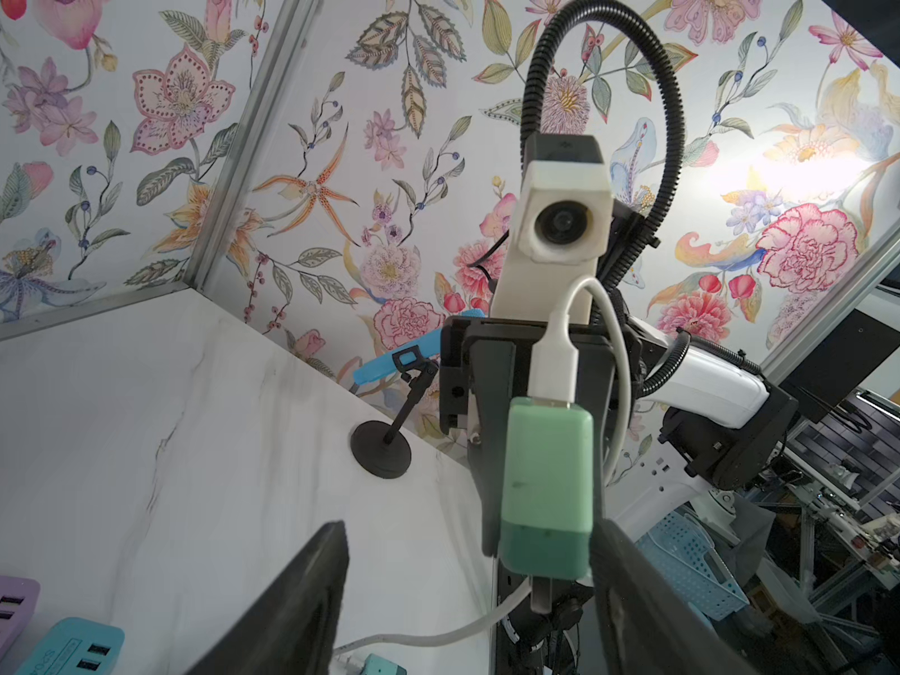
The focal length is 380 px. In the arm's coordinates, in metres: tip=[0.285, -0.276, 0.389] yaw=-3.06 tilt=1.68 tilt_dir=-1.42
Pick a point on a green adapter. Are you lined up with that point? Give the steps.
Green adapter: at (530, 547)
Where the gripper would land if lowered straight down: below the image
Offset right in the image ≈ 0.013 m
Offset up in the image ≈ 0.001 m
Image right, in the arm's axes = (cos(yaw), sin(yaw)) = (cos(-3.06), sin(-3.06)) = (-0.997, -0.082)
Image up, in the arm's axes = (-sin(yaw), cos(yaw)) = (0.082, -0.997)
Move = offset right · image right + offset up · image up = 0.013 · (-0.997, -0.082) + 0.001 · (0.082, -0.997) = (-0.013, -0.002) m
New position = tip + move = (0.285, -0.276) + (-0.013, -0.002) = (0.272, -0.278) m
Length of the move = √((-0.013)² + (-0.002)²) = 0.013 m
Lined up (within 0.02 m)? 0.013 < 0.02, so yes
